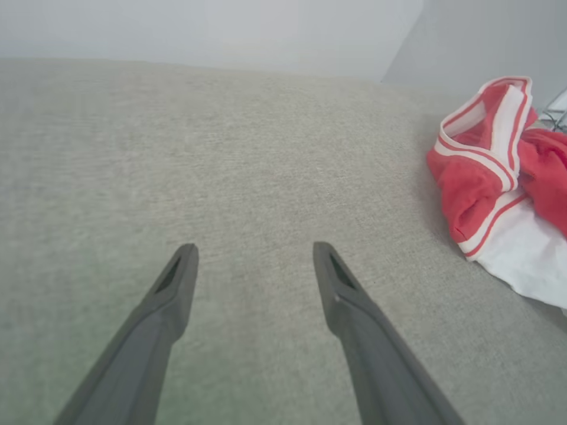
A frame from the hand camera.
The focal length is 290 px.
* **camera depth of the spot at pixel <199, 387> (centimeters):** 12
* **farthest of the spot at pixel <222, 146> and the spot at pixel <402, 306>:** spot at pixel <222, 146>
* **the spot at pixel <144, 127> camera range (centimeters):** 20
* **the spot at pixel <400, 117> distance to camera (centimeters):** 33
